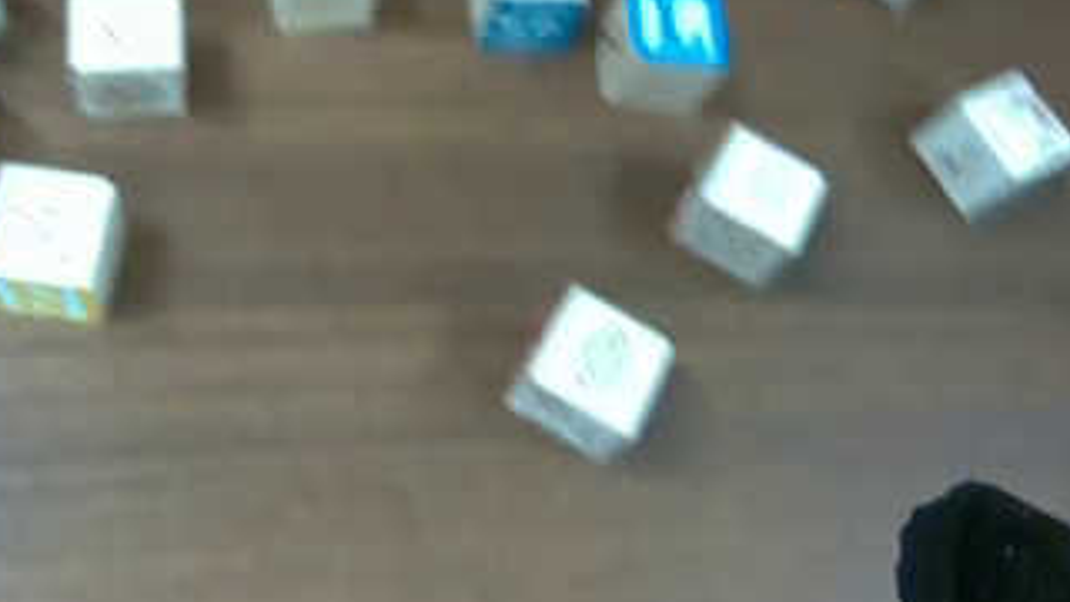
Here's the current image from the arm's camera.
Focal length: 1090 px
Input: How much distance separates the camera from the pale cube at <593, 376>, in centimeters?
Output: The camera is 28.0 centimeters from the pale cube at <593, 376>.
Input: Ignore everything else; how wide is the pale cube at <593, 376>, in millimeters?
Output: About 34 millimeters across.
